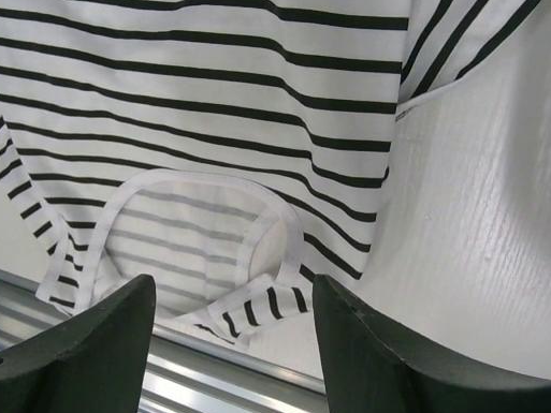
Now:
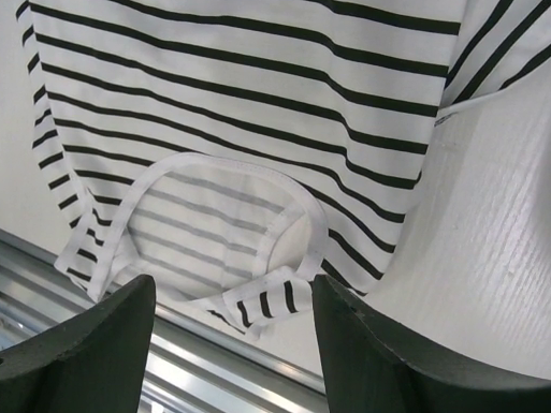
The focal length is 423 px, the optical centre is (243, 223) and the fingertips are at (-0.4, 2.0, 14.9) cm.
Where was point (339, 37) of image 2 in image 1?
[289, 43]
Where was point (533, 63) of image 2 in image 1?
[486, 50]
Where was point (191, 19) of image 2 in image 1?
[141, 36]
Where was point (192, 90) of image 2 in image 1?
[151, 108]
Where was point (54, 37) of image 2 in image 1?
[5, 66]
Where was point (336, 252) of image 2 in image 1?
[313, 256]
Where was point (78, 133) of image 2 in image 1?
[43, 160]
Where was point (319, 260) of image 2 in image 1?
[296, 265]
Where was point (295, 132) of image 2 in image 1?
[259, 140]
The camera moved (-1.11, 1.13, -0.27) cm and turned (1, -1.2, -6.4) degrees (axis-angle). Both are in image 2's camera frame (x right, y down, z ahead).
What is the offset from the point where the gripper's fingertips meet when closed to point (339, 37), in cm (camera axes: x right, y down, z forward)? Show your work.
Same point in image 1: (289, 43)
Lens distortion: small
Without the rotation = (289, 43) rotated by (-1, 1.2, 6.4) degrees = (317, 58)
Parallax in x = 317 - 339 = -22 px
Pixels from centre = 317 - 243 = 74 px
Depth = (focal length × move right - pixels from centre × move ahead) / parallax = (423 × (-1.11) - 74 × (-0.27)) / (-22) = (-469.53 - (-19.98)) / (-22) = -449.55 / (-22) = 20.4 cm
Right of the camera = (x - centre x) × depth / focal length = (339 - 243) × 20.4 / 423 = 4.6 cm
Down from the camera = (y - centre y) × depth / focal length = (37 - 223) × 20.4 / 423 = -9.0 cm
Offset = (right, down, depth) - fingertips = (4.6, -9.0, 20.4) - (-0.4, 2.0, 14.9) = (5.0, -11.0, 5.5) cm
Between the fingers? no
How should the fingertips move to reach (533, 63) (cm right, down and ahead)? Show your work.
Same point in image 1: (486, 50)
Lens distortion: small
Without the rotation = (486, 50) rotated by (-1, 1.2, 6.4) degrees = (514, 85)
Parallax in y = 85 - 63 = 22 px
Pixels from centre = 85 - 223 = -138 px
Depth = (focal length × move down - pixels from centre × move ahead) / parallax = (423 × 1.13 - (-138) × (-0.27)) / 22 = (477.99 - 37.26) / 22 = 440.73 / 22 = 20.0 cm
Right of the camera ≈ 13.9 cm
Down from the camera ≈ -7.7 cm
Offset = (right, down, depth) - fingertips = (13.9, -7.7, 20.0) - (-0.4, 2.0, 14.9) = (14.3, -9.7, 5.1) cm
Between the fingers? no
